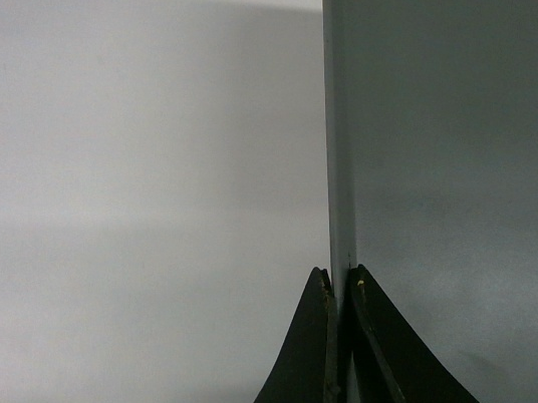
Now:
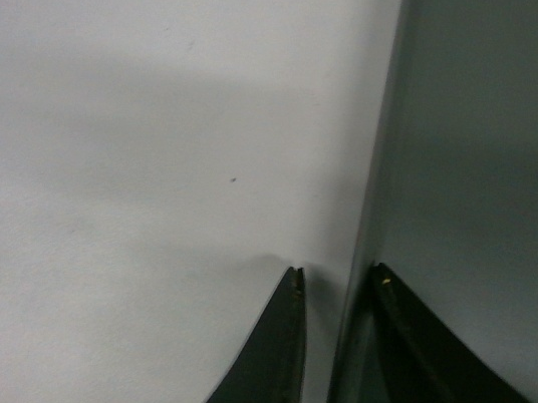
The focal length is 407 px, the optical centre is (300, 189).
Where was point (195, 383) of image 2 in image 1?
[146, 67]
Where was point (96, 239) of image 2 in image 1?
[94, 23]
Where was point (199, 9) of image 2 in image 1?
out of view
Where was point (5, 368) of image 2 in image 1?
[62, 73]
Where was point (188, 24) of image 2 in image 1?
out of view
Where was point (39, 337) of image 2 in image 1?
[75, 61]
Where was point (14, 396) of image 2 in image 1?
[69, 82]
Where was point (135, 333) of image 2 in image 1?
[117, 54]
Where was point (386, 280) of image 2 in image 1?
on the gripper
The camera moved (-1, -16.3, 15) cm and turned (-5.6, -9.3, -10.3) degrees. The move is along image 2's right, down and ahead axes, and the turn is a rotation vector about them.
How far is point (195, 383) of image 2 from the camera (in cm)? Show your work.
In image 1: (146, 67)
Lens distortion: small
Without the rotation = (146, 67) rotated by (5.6, 9.3, 10.3) degrees = (240, 9)
Disparity in y = 9 − 383 = -374 px
Pixels from centre = 9 − 189 = -180 px
Depth = (focal length × move down − pixels from centre × move ahead) ÷ disparity = (407 × (-16.3) − (-180) × 15) ÷ (-374) = (-6634.1 − (-2700)) ÷ (-374) = -3934.1 ÷ (-374) = 10.5 cm
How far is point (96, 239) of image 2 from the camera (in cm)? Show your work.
In image 1: (94, 23)
Lens distortion: small
Without the rotation = (94, 23) rotated by (5.6, 9.3, 10.3) degrees = (198, -42)
Disparity in y = -42 − 239 = -281 px
Pixels from centre = -42 − 189 = -231 px
Depth = (focal length × move down − pixels from centre × move ahead) ÷ disparity = (407 × (-16.3) − (-231) × 15) ÷ (-281) = (-6634.1 − (-3465)) ÷ (-281) = -3169.1 ÷ (-281) = 11.3 cm
